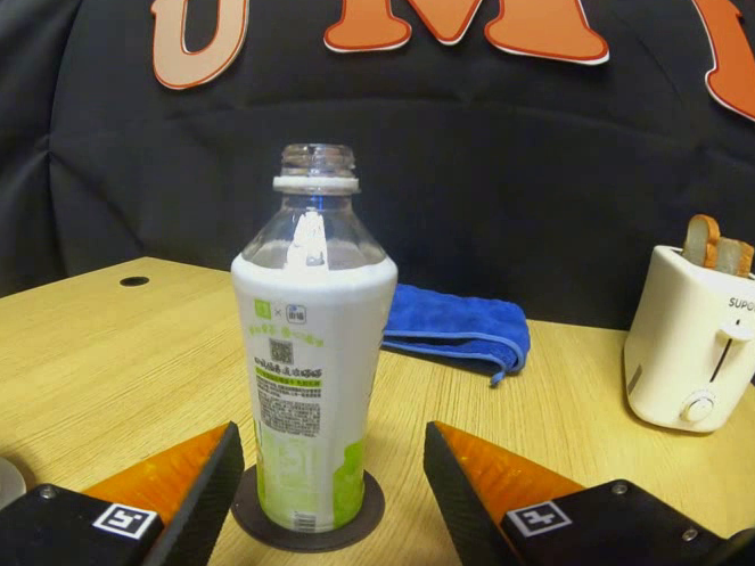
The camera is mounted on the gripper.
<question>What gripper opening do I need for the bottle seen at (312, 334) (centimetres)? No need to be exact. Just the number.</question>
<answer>5</answer>
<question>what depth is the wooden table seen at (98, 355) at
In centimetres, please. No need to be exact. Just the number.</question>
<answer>32</answer>
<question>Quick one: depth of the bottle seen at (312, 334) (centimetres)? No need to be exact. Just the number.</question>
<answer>10</answer>
